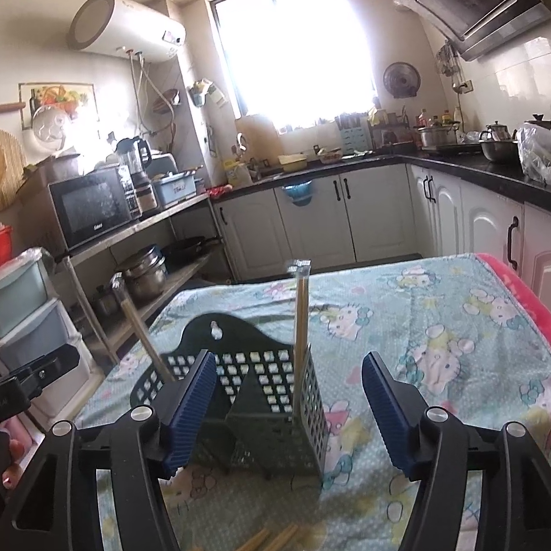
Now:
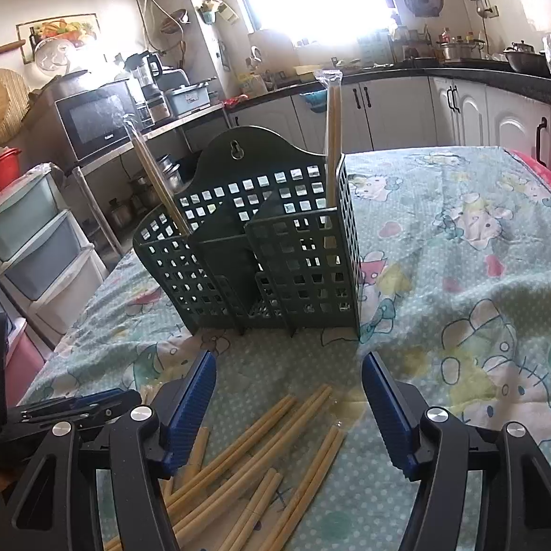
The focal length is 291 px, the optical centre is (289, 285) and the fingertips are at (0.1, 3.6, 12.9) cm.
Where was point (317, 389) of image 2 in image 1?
[287, 526]
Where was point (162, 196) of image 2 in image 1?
[151, 354]
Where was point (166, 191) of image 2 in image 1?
[154, 351]
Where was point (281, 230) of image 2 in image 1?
[254, 423]
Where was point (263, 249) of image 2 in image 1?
[240, 431]
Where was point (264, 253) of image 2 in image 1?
[240, 432]
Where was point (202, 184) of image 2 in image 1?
[186, 350]
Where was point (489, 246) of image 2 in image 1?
[445, 391]
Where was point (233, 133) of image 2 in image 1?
[211, 315]
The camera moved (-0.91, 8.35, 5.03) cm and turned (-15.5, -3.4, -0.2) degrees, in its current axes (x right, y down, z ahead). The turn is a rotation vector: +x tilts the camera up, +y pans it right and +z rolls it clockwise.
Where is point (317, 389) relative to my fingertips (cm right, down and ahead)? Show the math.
Match in image 1: (287, 526)
Lens distortion: too large to triangulate
Depth ≈ 19.6 cm
Right of the camera ≈ 2.0 cm
Down from the camera ≈ 7.4 cm
From the fingertips = (right, down, depth) - fingertips = (2.0, 7.4, 19.6) - (0.1, 3.6, 12.9) = (1.9, 3.8, 6.7) cm
If I closed now, would that point be between the fingertips? no
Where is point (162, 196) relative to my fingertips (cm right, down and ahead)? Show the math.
Match in image 1: (151, 354)
Lens distortion: too large to triangulate
Depth ≈ 25.3 cm
Right of the camera ≈ -12.3 cm
Down from the camera ≈ -8.6 cm
From the fingertips = (right, down, depth) - fingertips = (-12.3, -8.6, 25.3) - (0.1, 3.6, 12.9) = (-12.4, -12.2, 12.4) cm
If I closed now, would that point be between the fingertips? no
